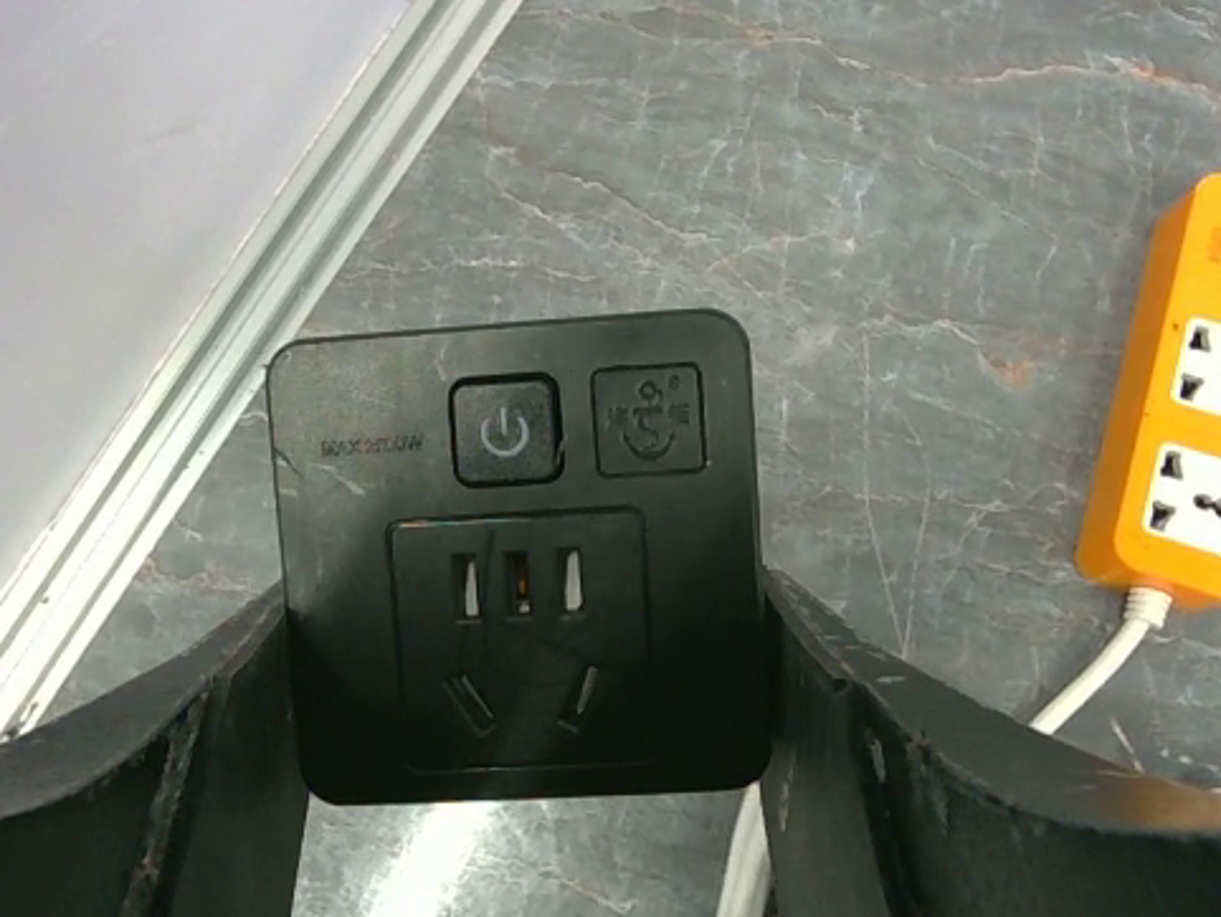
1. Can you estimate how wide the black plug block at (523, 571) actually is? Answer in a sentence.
In reality, the black plug block at (523, 571) is 5.8 cm wide.
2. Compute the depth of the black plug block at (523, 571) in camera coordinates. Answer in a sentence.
The black plug block at (523, 571) has a depth from the camera of 12.2 cm.
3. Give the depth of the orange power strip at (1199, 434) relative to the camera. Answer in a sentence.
The orange power strip at (1199, 434) is at a depth of 34.3 cm.
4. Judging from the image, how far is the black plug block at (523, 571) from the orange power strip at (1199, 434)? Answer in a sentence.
The distance of the black plug block at (523, 571) from the orange power strip at (1199, 434) is about 32.0 cm.
